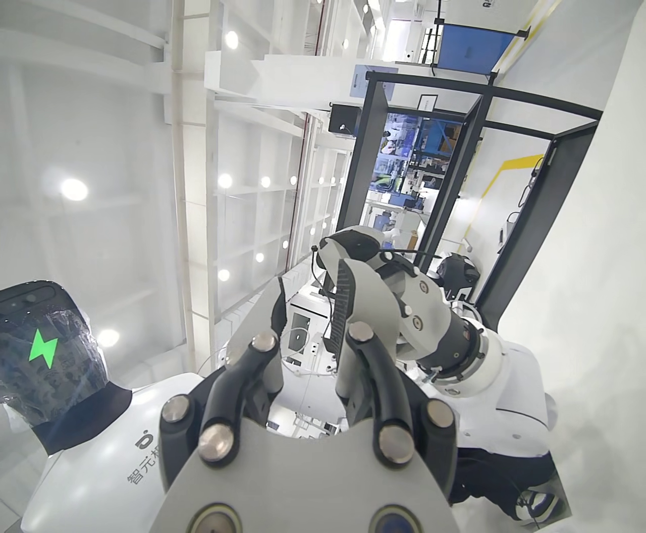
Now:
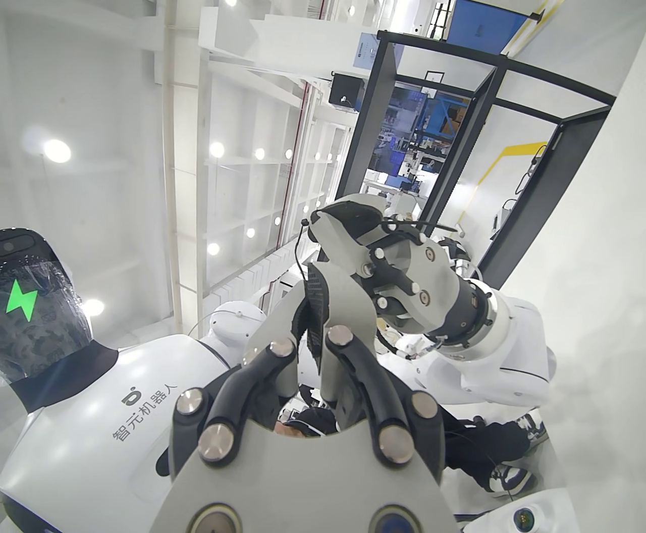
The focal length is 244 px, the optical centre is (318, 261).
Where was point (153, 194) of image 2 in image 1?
[165, 226]
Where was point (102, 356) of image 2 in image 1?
[117, 397]
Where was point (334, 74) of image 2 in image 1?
[332, 105]
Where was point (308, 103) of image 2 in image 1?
[309, 132]
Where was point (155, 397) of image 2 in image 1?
hidden
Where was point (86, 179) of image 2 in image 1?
[101, 216]
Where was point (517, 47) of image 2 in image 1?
[507, 64]
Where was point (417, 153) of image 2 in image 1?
[417, 172]
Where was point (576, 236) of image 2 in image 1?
[571, 259]
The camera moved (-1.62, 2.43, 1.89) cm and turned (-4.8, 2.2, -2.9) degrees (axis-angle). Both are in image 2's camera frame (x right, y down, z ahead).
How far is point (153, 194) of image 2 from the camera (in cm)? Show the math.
Same point in image 1: (165, 226)
Lens distortion: small
Corrected for the turn = (165, 226) rotated by (4.8, -2.2, 2.9) degrees = (151, 195)
Parallax in x = 151 − 153 = -2 px, too small to triangulate
Estimated depth ≈ 279.4 cm
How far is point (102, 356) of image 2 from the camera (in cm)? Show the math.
Same point in image 1: (117, 397)
Lens distortion: too large to triangulate
Estimated depth ≈ 33.7 cm
